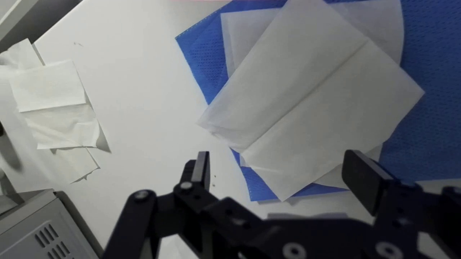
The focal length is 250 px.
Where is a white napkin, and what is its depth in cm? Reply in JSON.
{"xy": [317, 96], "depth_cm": 24.2}
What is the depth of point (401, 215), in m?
0.088
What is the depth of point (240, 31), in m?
0.240
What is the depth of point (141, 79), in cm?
35.5
